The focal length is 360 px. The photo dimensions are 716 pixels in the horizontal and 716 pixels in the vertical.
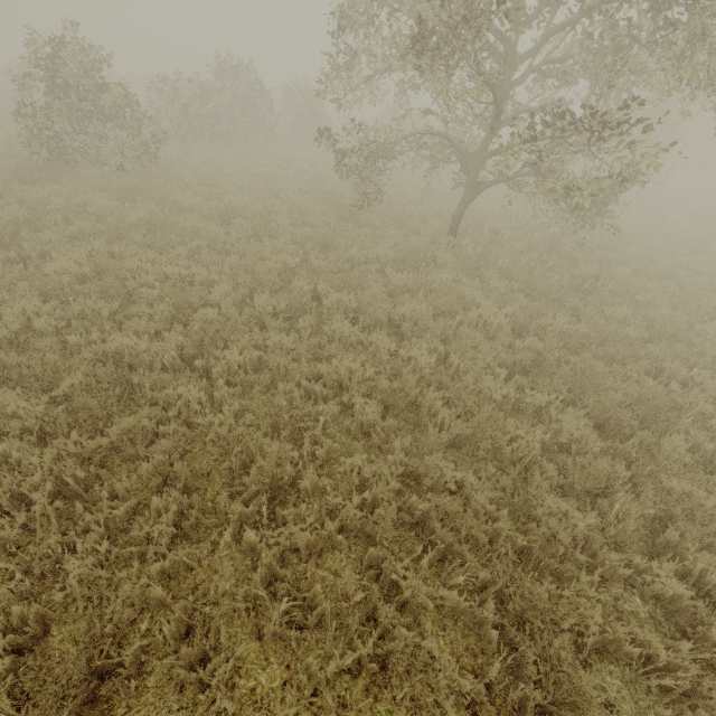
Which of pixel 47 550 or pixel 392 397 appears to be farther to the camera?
pixel 392 397

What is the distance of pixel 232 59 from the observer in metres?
16.9

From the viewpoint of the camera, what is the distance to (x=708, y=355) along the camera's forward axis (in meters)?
6.78

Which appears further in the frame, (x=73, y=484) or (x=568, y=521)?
(x=568, y=521)

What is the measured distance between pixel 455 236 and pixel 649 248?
7100 mm

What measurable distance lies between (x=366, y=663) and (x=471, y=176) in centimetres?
1002

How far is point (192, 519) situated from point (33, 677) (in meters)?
1.41

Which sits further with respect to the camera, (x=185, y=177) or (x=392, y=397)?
(x=185, y=177)

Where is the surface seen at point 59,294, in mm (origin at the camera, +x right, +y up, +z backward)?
(-5104, 1082, -6129)

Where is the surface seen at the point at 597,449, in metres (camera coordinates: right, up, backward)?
(3.22, -1.22, -4.80)

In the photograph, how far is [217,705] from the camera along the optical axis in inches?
96.3

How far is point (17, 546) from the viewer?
3332 mm

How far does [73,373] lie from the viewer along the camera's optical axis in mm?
4672

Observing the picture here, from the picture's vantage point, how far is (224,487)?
4.04 metres

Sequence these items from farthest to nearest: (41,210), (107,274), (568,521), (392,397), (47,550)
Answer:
(41,210), (107,274), (392,397), (568,521), (47,550)

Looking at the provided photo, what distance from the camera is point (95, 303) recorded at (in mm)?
5508

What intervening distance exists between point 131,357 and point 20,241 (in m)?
4.52

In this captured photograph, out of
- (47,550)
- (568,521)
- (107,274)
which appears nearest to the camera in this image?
(47,550)

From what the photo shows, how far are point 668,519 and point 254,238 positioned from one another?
9.39 m

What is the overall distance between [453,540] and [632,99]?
6.83 meters

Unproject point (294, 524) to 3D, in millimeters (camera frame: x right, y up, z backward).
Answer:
(-672, -1767, -3807)

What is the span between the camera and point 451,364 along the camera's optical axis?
20.0 ft

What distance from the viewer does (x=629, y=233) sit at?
13266 millimetres
